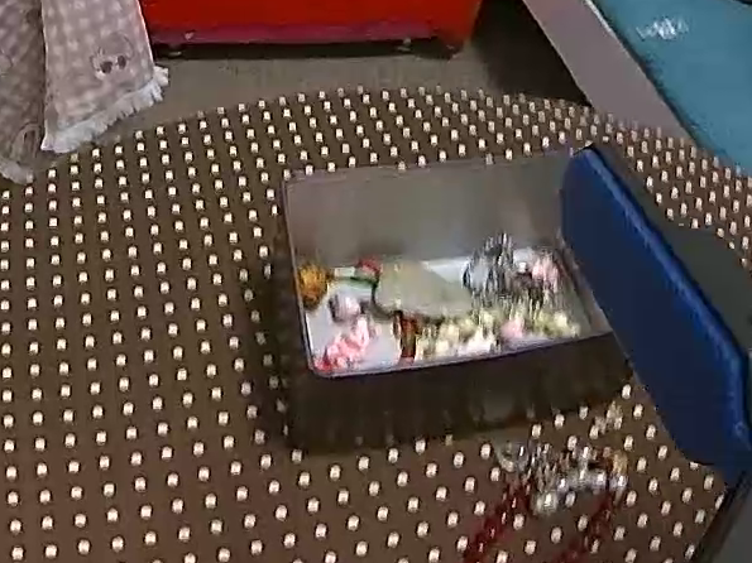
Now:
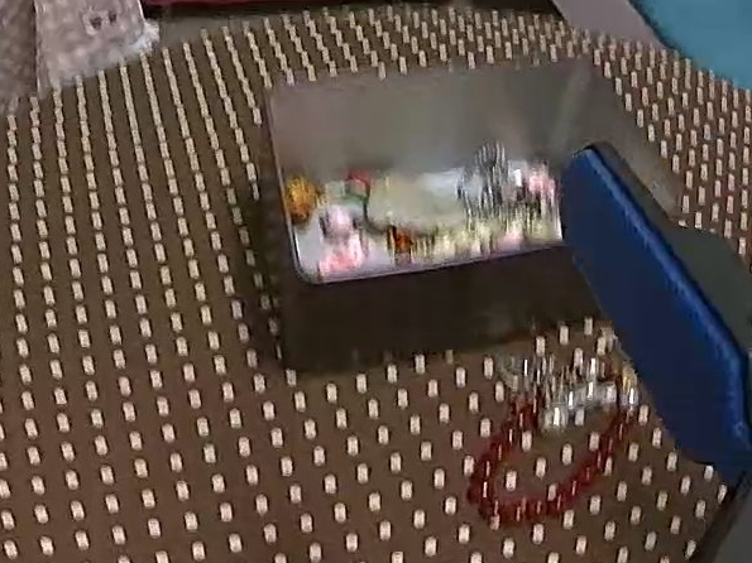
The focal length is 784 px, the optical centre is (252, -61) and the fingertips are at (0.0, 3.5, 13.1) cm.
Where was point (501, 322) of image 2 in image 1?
[500, 408]
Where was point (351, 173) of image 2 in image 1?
[362, 258]
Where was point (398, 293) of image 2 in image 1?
[402, 378]
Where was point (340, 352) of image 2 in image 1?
[345, 435]
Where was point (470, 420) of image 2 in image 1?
[466, 502]
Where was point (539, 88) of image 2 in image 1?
[547, 182]
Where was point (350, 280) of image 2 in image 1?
[359, 372]
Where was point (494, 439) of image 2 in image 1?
[488, 520]
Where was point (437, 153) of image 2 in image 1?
[447, 239]
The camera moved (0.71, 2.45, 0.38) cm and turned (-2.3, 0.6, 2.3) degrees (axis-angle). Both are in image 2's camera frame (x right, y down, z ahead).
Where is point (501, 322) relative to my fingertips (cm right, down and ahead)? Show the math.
In image 1: (500, 408)
Lens distortion: too large to triangulate
Estimated depth ≈ 25.0 cm
Right of the camera ≈ 9.0 cm
Down from the camera ≈ 14.0 cm
From the fingertips = (right, down, depth) − fingertips = (9.0, 14.0, 25.0) − (0.0, 3.5, 13.1) = (9.0, 10.5, 11.9) cm
Between the fingers? no
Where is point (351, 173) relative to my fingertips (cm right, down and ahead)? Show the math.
In image 1: (362, 258)
Lens distortion: too large to triangulate
Estimated depth ≈ 32.7 cm
Right of the camera ≈ 4.3 cm
Down from the camera ≈ 10.2 cm
From the fingertips = (right, down, depth) − fingertips = (4.3, 10.2, 32.7) − (0.0, 3.5, 13.1) = (4.3, 6.7, 19.6) cm
Between the fingers? no
